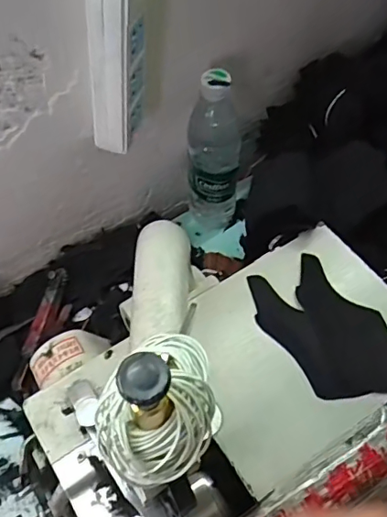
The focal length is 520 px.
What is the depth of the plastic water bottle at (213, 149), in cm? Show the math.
Edges: (213, 68), (213, 230)
Physical span ~ 19.8 cm
Apparent span = 230 - 68 = 162 px
Distance from the camera = focal length * physical span / apparent span = 520 * 19.8 / 162 = 63.6 cm
